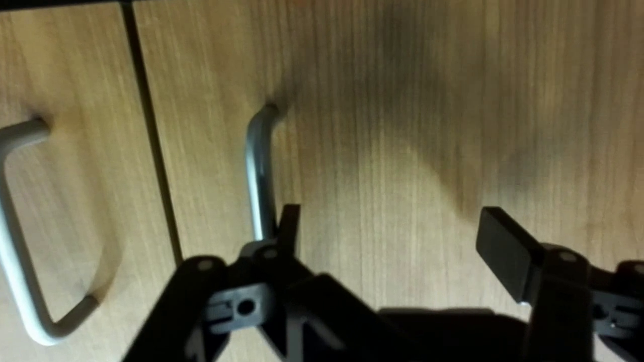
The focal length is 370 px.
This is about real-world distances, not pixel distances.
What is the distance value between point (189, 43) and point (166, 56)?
11mm

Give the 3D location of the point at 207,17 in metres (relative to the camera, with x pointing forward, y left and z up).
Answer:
(0.147, 0.046, 0.065)

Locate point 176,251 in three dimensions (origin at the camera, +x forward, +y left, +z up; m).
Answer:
(0.181, 0.072, -0.034)

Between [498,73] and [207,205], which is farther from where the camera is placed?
[207,205]

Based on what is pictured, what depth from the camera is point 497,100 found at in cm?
15.0

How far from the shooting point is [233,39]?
0.149 m

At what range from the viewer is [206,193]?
17.0 centimetres

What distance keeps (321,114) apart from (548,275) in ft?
0.325

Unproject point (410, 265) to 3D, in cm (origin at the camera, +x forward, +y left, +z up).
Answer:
(17.6, -4.2, -4.0)

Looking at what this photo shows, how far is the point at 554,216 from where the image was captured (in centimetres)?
16.4

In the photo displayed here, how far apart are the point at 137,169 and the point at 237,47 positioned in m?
0.072

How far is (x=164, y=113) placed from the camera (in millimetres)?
160

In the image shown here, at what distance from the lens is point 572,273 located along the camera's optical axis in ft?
0.356

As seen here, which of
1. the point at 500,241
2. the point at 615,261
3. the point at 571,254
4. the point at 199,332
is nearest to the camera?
the point at 199,332

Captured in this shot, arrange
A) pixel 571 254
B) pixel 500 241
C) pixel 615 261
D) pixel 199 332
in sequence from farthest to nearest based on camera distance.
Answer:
pixel 615 261
pixel 500 241
pixel 571 254
pixel 199 332

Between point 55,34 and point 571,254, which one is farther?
point 55,34

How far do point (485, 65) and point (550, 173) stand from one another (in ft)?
0.181

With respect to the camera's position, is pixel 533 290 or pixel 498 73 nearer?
pixel 533 290

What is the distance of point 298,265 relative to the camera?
111mm

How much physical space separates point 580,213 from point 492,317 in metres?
0.102

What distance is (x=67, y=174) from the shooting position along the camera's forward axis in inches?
6.78

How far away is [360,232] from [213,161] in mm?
74

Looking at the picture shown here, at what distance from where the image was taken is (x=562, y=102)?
0.148 m
